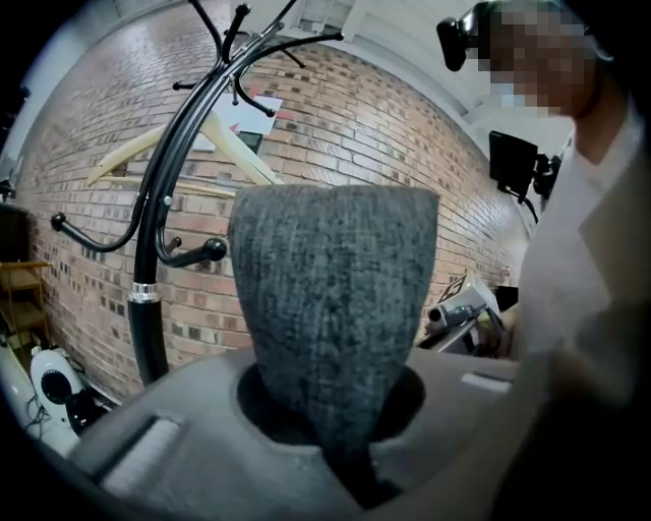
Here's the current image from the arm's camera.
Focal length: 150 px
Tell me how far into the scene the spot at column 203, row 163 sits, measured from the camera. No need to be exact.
15 inches
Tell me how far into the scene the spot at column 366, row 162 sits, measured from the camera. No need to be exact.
22 inches
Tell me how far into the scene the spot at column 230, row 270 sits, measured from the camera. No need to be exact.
17 inches
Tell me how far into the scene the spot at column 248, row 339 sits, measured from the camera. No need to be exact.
17 inches
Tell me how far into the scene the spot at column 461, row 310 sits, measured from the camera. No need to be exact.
6 inches
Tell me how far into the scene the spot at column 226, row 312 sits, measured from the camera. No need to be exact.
17 inches
